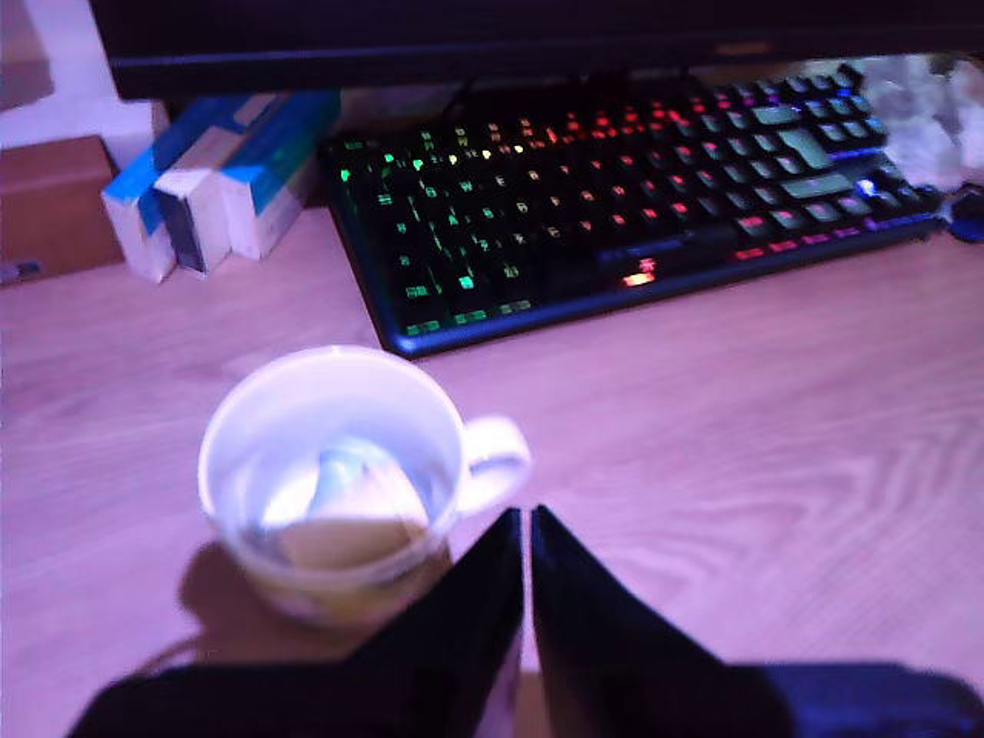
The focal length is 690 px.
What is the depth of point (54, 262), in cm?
32.5
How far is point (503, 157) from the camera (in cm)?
36.7
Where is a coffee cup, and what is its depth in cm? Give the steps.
Location: (248, 423)
Endpoints: (245, 569), (435, 381)
Size in pixels = √((435 - 245)² + (569 - 381)²) = 267 px
Actual size ≈ 8.2 cm
Distance = focal length · actual size / size in pixels = 690 · 8.2 / 267 = 21.2 cm
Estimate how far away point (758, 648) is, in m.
0.282
